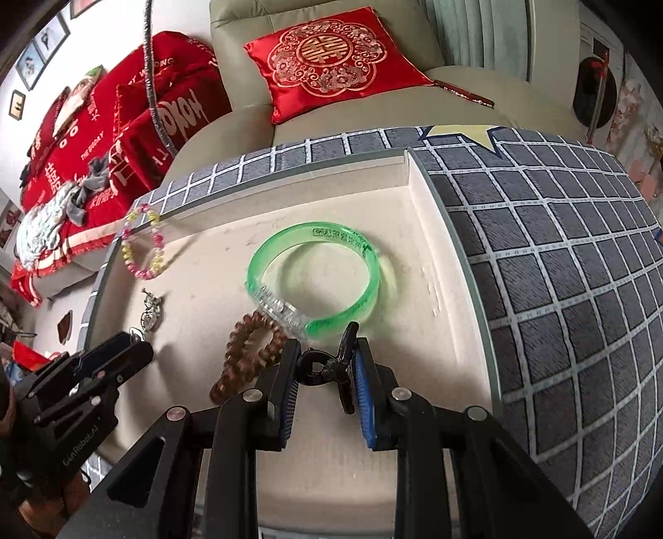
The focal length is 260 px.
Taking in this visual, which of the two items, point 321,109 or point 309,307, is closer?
point 309,307

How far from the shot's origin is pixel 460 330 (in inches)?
4.46

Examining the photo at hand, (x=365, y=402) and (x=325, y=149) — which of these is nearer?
(x=365, y=402)

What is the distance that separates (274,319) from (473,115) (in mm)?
500

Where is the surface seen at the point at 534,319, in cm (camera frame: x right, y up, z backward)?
(12.5, -2.2, -11.3)

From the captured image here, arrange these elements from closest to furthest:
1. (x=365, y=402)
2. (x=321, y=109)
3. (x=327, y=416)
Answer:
1. (x=365, y=402)
2. (x=327, y=416)
3. (x=321, y=109)

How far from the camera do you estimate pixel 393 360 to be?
12.5 cm

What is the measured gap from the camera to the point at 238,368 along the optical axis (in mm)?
133

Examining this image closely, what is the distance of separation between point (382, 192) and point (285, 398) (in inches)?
6.20

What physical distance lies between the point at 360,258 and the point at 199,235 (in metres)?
0.148

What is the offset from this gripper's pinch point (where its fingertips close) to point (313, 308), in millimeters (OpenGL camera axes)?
(-7, 22, -20)

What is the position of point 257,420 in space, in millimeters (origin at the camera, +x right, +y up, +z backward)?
(-21, -43, -69)

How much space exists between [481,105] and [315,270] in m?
0.528

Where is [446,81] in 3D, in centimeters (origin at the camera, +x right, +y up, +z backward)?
(31.2, 51.6, -44.1)

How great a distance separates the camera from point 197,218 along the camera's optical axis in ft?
0.650

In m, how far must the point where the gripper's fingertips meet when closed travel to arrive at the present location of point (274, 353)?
0.028

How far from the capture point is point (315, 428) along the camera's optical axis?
0.117 m

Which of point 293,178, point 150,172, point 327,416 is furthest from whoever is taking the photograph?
point 150,172

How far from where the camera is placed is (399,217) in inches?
6.58

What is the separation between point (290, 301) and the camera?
156 millimetres

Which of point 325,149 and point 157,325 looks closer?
point 157,325

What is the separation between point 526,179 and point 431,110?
327mm

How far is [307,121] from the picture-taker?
0.487 meters

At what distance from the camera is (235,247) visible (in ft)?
0.620

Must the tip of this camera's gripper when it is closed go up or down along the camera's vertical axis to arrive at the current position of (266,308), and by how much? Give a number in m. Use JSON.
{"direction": "up", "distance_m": 0.022}

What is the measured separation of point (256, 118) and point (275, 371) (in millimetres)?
670

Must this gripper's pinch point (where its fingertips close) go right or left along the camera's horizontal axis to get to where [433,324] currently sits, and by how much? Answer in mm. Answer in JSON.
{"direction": "right", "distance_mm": 58}
